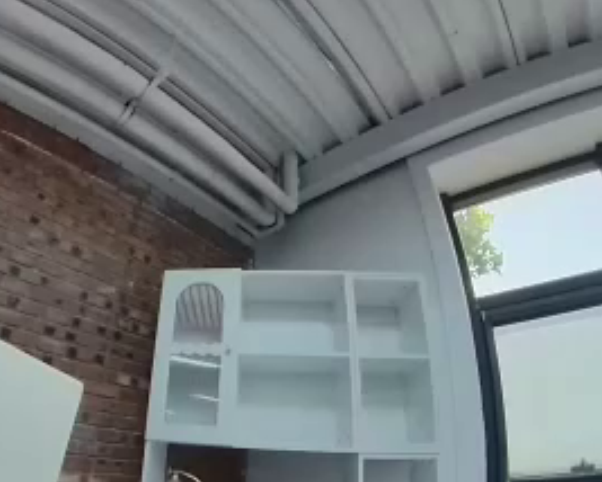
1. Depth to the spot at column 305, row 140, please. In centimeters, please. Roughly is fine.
Looks like 198 centimeters.
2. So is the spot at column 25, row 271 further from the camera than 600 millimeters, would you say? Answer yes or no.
Yes.
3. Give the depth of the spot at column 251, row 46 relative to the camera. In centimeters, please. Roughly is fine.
It's about 154 centimeters away.
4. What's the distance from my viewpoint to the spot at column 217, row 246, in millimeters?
The camera is 1892 millimeters from the spot at column 217, row 246.
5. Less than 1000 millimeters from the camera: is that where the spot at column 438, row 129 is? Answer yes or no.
No.
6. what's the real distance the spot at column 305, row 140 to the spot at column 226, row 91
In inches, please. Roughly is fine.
Looks like 20 inches.
